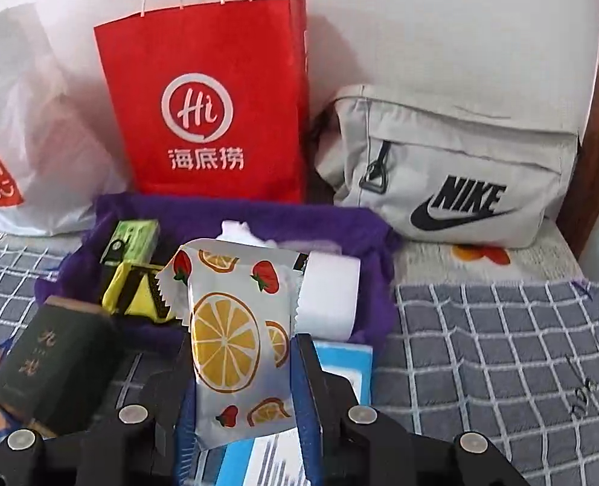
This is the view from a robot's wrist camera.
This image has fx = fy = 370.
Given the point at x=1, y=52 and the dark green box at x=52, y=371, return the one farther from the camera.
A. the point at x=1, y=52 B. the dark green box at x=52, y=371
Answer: A
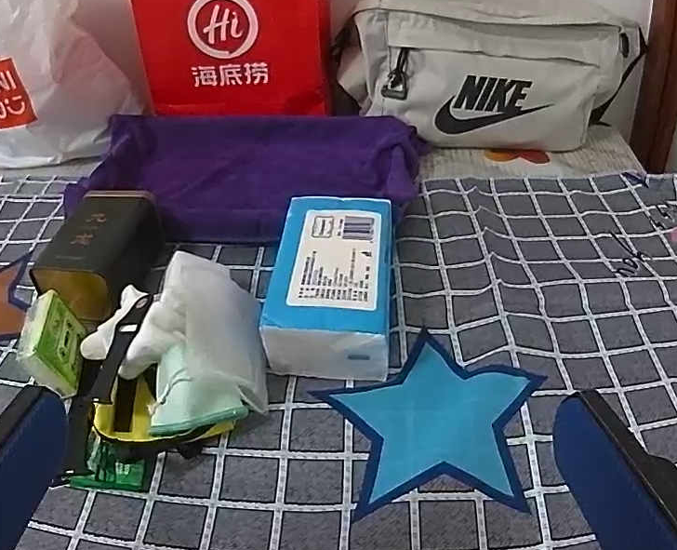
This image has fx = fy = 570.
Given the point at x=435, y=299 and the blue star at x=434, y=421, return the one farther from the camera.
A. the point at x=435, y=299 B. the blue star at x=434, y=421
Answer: A
